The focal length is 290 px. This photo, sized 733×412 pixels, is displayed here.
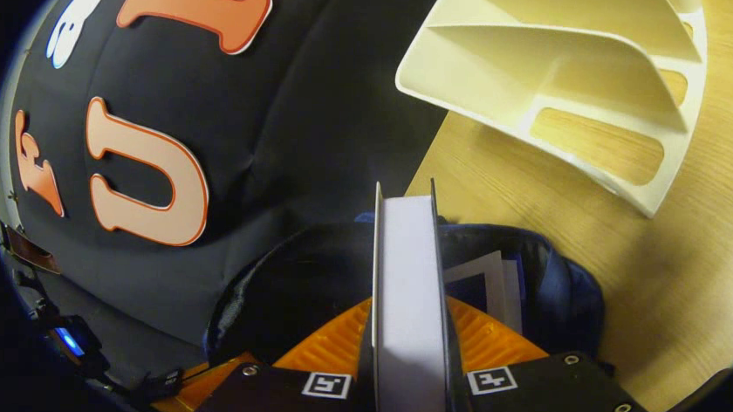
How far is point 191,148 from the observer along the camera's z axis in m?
0.38

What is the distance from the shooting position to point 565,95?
22.8cm

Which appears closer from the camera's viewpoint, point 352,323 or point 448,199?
point 352,323

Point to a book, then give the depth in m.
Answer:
(408, 331), 0.112 m

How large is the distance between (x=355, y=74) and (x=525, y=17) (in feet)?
0.85

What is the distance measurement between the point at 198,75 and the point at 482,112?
15.81 inches

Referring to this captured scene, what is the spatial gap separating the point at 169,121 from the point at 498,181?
48.9cm

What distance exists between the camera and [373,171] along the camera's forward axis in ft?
1.54

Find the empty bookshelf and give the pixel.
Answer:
(570, 34)

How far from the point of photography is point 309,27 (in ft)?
1.08

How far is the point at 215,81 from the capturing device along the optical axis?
0.34 metres

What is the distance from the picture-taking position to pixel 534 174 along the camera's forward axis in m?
0.27

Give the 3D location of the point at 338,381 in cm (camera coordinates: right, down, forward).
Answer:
(-1.0, 6.1, 7.1)

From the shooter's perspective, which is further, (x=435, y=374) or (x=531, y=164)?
(x=531, y=164)

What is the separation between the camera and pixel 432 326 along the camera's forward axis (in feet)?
0.36

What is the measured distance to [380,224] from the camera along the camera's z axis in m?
0.16

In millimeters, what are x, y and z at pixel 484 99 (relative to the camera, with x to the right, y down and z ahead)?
(132, -136, 275)

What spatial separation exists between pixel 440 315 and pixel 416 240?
1.87 inches
